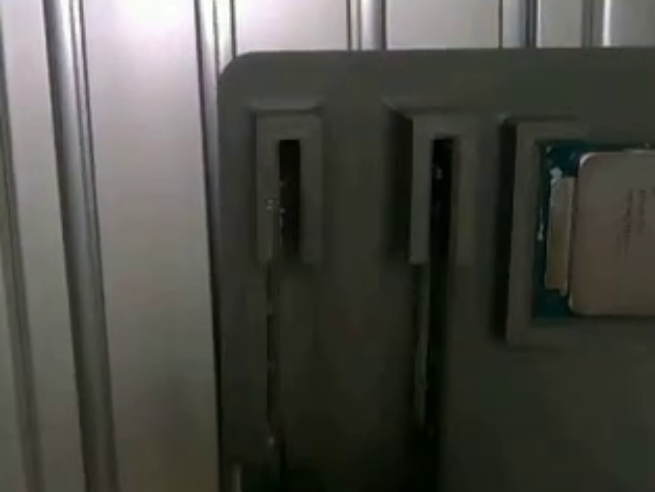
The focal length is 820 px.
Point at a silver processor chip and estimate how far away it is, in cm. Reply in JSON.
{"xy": [645, 236], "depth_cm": 20.2}
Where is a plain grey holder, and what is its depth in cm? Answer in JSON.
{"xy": [595, 438], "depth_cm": 22.6}
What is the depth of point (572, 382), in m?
0.223
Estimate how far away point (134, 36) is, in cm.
21.6
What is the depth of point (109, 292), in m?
0.228
